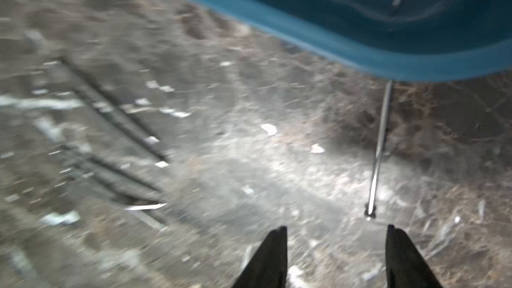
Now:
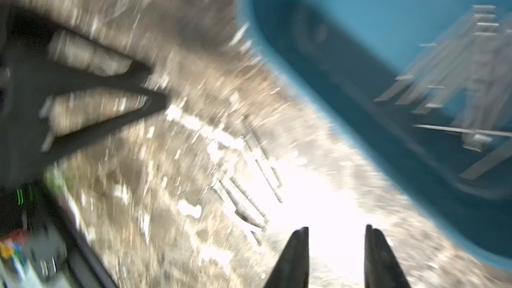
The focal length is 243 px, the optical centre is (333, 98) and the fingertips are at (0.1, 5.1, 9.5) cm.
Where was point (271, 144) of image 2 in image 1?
[116, 83]
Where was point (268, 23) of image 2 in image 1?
out of view
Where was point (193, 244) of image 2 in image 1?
[86, 256]
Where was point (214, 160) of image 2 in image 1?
[54, 137]
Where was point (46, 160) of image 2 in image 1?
out of view
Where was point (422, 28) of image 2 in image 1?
out of view
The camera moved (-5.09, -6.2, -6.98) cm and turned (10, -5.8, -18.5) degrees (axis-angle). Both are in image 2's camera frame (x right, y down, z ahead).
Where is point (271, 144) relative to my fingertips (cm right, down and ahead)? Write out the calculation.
In image 1: (116, 83)
Lens distortion: small
Corrected for the turn = (116, 83) rotated by (-10, 5.8, 18.5) degrees = (167, 66)
Parallax in x = 167 − 271 = -104 px
Pixels from centre = 167 − 333 = -166 px
Depth = (focal length × move right − pixels from centre × move ahead) ÷ parallax = (243 × (-5.09) − (-166) × (-6.98)) ÷ (-104) = (-1236.87 − 1158.68) ÷ (-104) = -2395.55 ÷ (-104) = 23.0 cm
Right of the camera ≈ -5.9 cm
Down from the camera ≈ 4.0 cm
From the fingertips = (right, down, depth) − fingertips = (-5.9, 4.0, 23.0) − (0.1, 5.1, 9.5) = (-6.0, -1.1, 13.5) cm
Would the fingertips close on that exact spot? no
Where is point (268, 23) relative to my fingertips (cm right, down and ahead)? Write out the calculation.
In image 1: out of view, so can't triangulate
Estimated depth ≈ 18.4 cm
Right of the camera ≈ -4.9 cm
Down from the camera ≈ -5.3 cm
From the fingertips = (right, down, depth) − fingertips = (-4.9, -5.3, 18.4) − (0.1, 5.1, 9.5) = (-5.0, -10.4, 8.9) cm
Would the fingertips close on that exact spot? no
